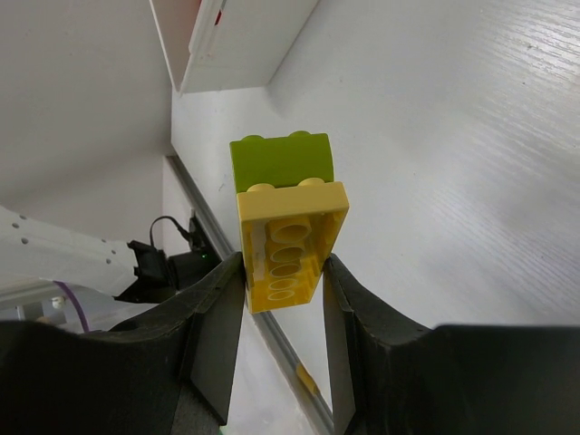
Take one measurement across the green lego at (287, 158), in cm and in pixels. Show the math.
Actual span ≈ 3.1 cm
Endpoints: (232, 165), (331, 153)
Span in the image = sqrt((331 - 232)^2 + (165 - 153)^2) = 100 px
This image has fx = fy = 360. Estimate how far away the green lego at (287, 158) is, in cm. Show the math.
Depth = focal length * actual span / span in the image = 360 * 3.1 / 100 = 11.2 cm
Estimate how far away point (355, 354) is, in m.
0.063
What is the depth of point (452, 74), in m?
0.198
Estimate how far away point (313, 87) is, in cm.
30.6
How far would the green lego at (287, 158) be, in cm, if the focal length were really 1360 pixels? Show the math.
Depth = focal length * actual span / span in the image = 1360 * 3.1 / 100 = 42.2 cm
